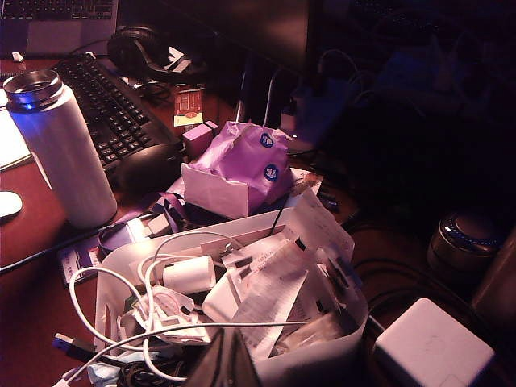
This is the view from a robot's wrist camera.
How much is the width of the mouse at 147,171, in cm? 6.4 cm
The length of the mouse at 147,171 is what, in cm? 9.6 cm
